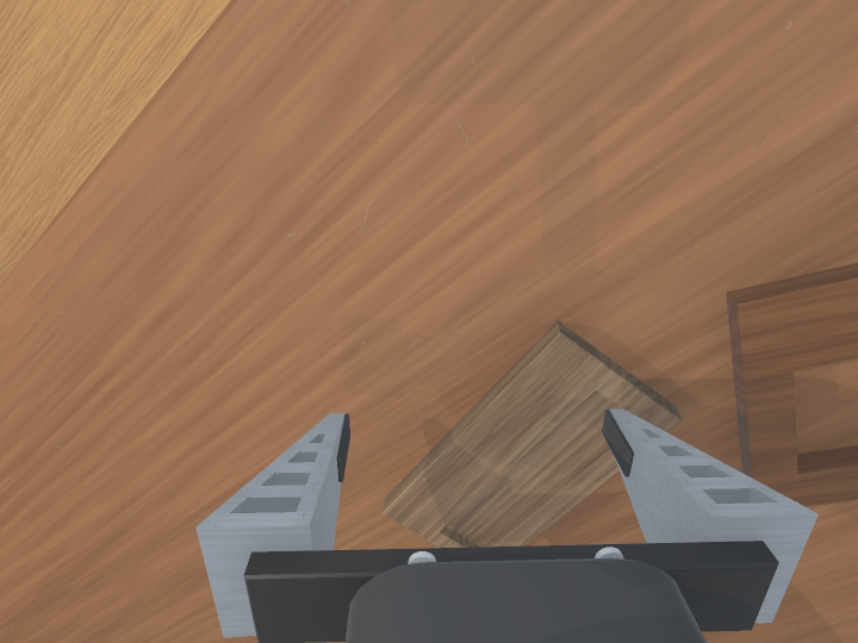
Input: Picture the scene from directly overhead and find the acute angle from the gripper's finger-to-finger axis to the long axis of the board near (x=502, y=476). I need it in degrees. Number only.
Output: 55
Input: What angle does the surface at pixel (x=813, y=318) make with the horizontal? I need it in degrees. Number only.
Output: 0
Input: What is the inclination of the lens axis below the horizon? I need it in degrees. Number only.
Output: 63
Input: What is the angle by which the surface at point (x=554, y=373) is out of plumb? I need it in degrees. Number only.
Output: 90
